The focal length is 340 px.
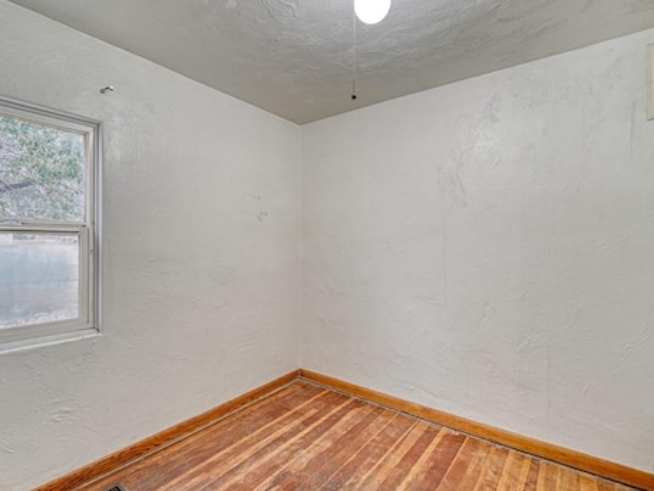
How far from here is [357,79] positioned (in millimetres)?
2450

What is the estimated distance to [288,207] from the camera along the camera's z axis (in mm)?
3229

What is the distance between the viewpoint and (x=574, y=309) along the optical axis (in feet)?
6.58

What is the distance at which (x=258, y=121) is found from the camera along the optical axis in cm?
296

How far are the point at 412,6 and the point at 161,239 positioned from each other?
1924 millimetres

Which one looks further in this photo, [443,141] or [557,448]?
[443,141]

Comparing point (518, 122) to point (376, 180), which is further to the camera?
point (376, 180)

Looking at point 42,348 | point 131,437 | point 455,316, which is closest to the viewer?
point 42,348

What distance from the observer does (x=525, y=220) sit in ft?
7.17

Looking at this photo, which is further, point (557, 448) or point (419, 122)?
point (419, 122)

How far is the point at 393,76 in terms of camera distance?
2.40 m

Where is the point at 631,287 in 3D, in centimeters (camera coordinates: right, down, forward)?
(167, 24, 186)

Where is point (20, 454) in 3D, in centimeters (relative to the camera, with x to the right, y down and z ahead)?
(-150, 103, 161)

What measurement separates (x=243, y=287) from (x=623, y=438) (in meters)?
2.61

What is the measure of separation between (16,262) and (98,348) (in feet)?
1.95

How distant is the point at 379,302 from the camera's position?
9.19ft

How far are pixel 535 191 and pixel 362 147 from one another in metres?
1.36

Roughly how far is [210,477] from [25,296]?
138 cm

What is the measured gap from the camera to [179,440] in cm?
221

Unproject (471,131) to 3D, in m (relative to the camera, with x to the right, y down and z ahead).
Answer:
(0.99, -0.77, 2.40)

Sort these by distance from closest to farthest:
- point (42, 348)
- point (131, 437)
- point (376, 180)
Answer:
1. point (42, 348)
2. point (131, 437)
3. point (376, 180)

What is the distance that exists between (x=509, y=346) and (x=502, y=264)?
21.0 inches

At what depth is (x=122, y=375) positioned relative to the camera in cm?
201
